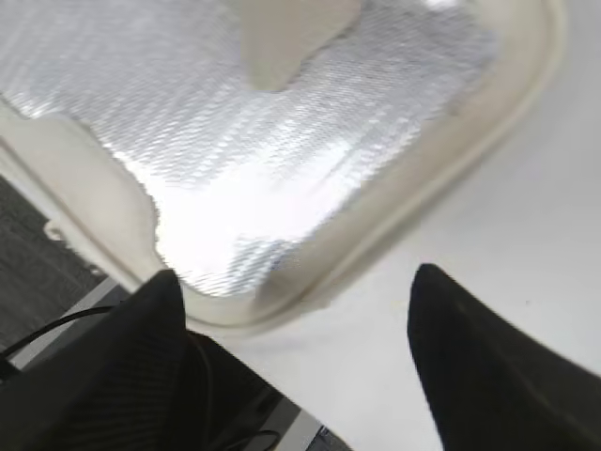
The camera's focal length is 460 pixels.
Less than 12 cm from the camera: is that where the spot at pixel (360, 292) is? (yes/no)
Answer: no
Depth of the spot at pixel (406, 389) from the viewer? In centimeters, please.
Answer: 26.4
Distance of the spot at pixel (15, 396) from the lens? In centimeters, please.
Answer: 6.7
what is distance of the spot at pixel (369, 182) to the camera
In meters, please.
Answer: 0.261
